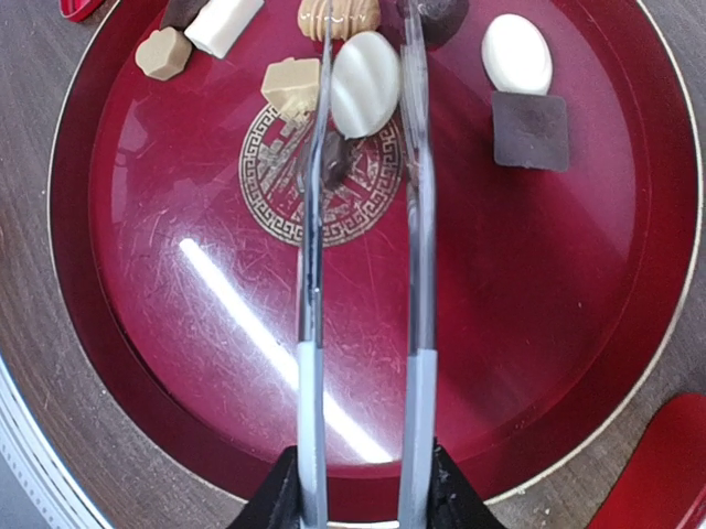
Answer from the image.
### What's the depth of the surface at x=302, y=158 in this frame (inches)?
It's 5.8 inches away.

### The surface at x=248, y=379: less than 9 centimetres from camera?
No.

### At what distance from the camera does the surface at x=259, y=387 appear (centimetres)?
Depth: 15.7 centimetres.

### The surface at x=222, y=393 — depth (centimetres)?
That's 16.2 centimetres.

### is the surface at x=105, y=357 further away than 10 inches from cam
No.

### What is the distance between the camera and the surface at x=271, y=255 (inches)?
Depth: 6.0 inches.

